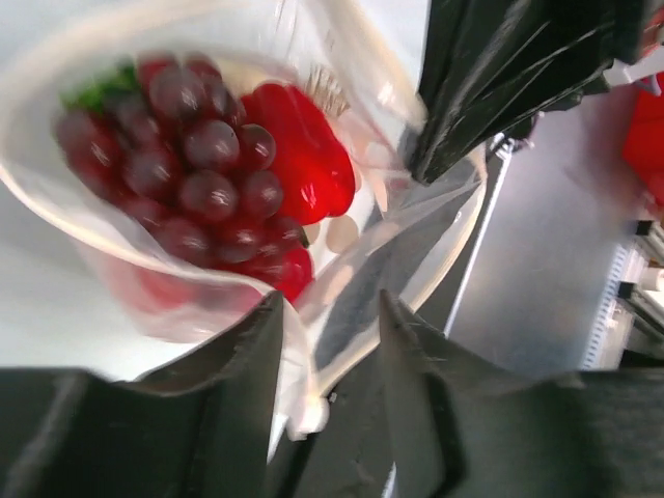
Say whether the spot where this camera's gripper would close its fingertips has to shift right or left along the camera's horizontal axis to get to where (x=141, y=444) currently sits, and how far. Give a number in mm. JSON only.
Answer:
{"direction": "left", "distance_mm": 20}

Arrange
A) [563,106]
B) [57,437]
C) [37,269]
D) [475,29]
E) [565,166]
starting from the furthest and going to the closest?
[565,166]
[563,106]
[37,269]
[475,29]
[57,437]

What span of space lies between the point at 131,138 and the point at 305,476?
369 mm

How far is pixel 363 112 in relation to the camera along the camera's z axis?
16.7 centimetres

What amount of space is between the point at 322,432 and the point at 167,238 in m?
0.32

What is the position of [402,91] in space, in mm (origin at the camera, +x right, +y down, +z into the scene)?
(25, -61, 154)

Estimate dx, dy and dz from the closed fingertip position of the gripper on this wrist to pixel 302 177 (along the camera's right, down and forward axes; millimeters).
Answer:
(-13, -51, 33)

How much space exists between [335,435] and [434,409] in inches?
15.53

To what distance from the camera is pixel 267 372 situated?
0.10 meters

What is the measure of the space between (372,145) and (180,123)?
81 millimetres

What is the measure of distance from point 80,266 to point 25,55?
0.479ft

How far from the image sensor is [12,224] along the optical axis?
0.27m

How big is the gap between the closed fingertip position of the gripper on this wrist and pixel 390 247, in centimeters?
6.5

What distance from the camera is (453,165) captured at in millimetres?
188

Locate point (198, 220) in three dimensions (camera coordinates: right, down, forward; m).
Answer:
(-0.054, -0.013, 0.161)

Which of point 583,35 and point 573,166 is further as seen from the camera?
point 573,166

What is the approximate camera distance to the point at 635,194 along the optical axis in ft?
2.40

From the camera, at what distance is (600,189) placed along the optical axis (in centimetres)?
66.7

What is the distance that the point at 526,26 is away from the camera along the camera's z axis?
0.14m

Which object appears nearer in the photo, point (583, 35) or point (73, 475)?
point (73, 475)

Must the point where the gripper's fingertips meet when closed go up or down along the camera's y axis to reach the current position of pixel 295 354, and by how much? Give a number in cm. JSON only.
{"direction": "down", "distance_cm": 2.6}

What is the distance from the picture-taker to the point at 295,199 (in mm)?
182

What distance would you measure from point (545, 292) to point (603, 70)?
0.52 metres

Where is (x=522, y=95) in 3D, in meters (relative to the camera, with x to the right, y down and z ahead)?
(0.075, -0.062, 0.161)

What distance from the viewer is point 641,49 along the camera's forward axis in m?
0.14

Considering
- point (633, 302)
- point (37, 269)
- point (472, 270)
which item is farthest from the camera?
point (633, 302)

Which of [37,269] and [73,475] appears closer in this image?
[73,475]
